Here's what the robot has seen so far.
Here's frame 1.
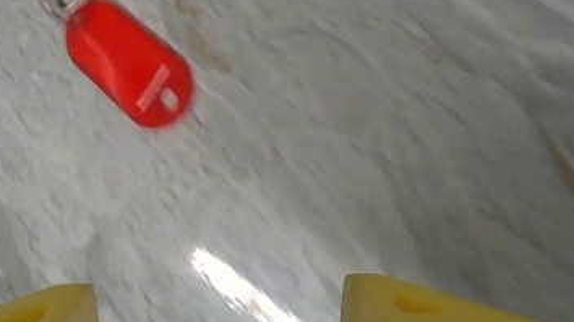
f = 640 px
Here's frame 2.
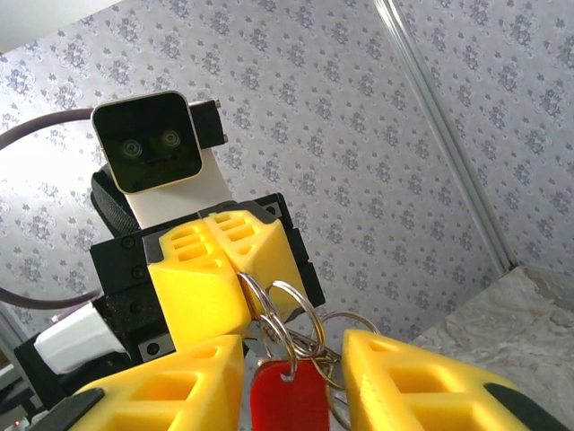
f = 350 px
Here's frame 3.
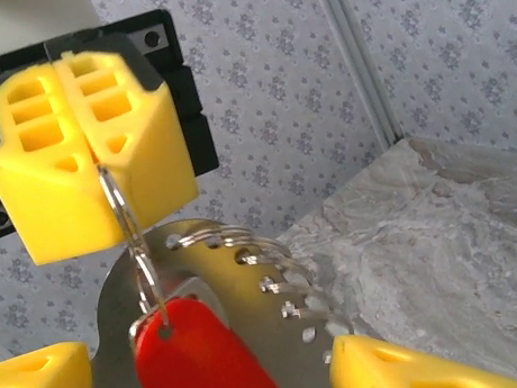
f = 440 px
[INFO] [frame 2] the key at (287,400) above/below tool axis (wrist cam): 2.9 cm down
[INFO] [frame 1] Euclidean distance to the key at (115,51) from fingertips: 10.3 cm
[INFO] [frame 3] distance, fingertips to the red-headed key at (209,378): 0.4 cm
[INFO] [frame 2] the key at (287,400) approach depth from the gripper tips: 0.7 cm
